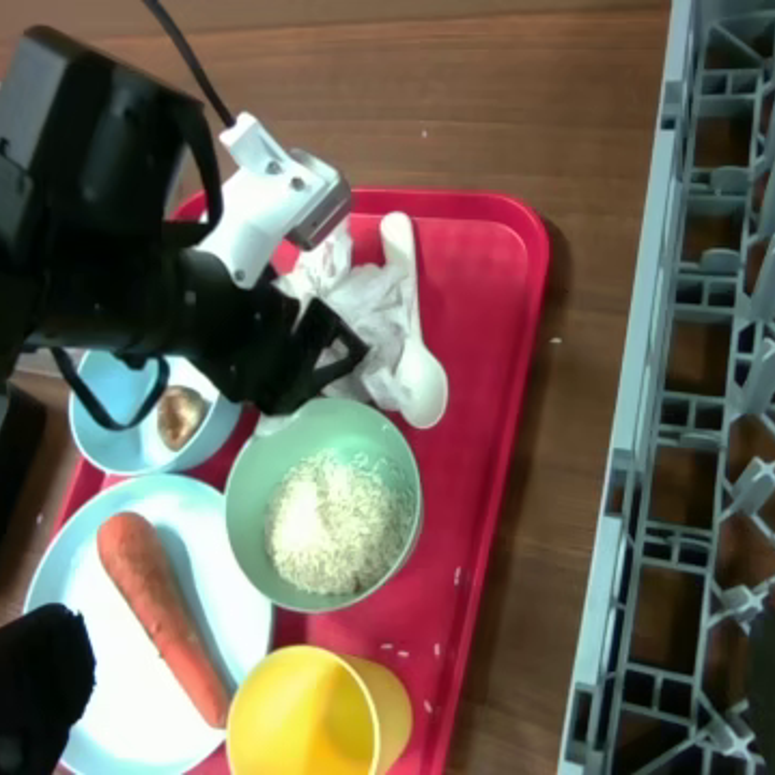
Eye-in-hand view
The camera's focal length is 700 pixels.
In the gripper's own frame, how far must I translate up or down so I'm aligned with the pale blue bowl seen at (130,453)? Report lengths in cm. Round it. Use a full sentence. The up/down move of the end effector in its own frame that lines it up with the pale blue bowl seen at (130,453) is 16 centimeters down.
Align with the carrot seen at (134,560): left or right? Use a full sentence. With respect to the fingers, the carrot seen at (134,560) is located on the left.
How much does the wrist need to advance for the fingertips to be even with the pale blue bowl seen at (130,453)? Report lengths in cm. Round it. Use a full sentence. The pale blue bowl seen at (130,453) lies ahead of the gripper tips, along the gripper axis, by 32 centimeters.
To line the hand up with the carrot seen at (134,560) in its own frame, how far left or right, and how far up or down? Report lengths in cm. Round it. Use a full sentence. To line the gripper up with the carrot seen at (134,560) in its own frame, it should move 17 centimeters left and 20 centimeters down.
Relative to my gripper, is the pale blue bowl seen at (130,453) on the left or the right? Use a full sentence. The side of the gripper that the pale blue bowl seen at (130,453) is on is the left.
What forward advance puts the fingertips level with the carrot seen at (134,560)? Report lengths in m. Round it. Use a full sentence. The forward distance from the fingertips along the gripper's pointing direction to the carrot seen at (134,560) is 0.27 meters.
